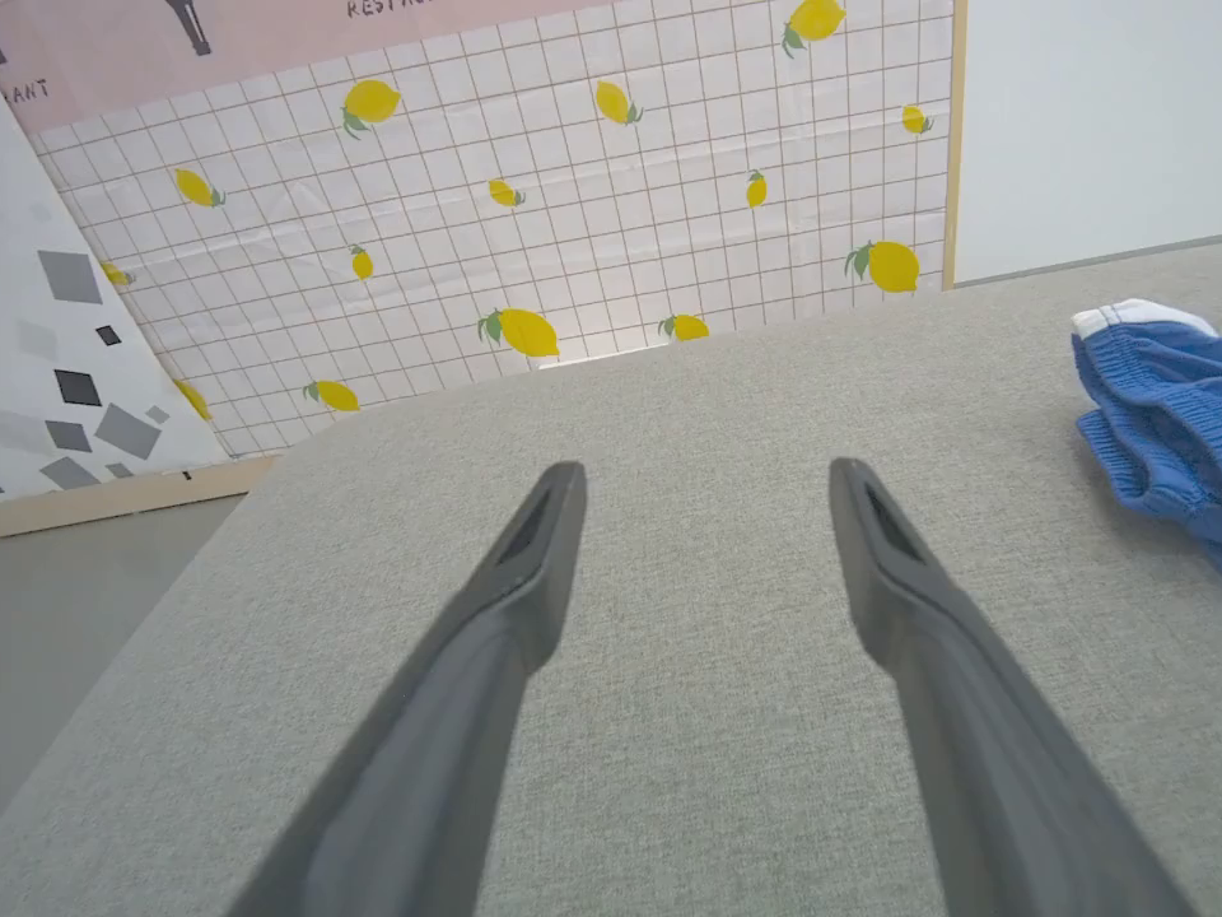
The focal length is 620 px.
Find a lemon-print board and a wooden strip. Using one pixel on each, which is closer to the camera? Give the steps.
Lemon-print board: at (443, 212), depth ≈ 89.3 cm
Wooden strip: at (149, 492), depth ≈ 112.1 cm
Depths: 89.3 < 112.1
Closer to the camera: lemon-print board
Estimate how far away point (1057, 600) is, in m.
0.232
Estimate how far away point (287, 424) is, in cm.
105.8
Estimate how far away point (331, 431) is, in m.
0.507
